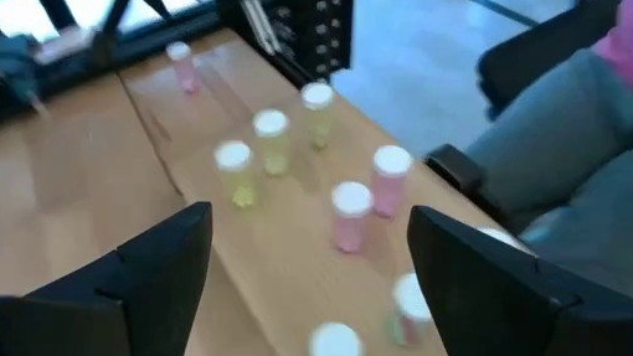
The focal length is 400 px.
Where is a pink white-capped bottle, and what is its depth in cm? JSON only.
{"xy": [179, 52], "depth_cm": 50.1}
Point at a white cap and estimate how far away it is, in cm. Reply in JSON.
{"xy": [336, 346], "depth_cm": 21.2}
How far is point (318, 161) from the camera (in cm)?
37.8
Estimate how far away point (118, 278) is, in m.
0.065
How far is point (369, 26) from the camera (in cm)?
218.3
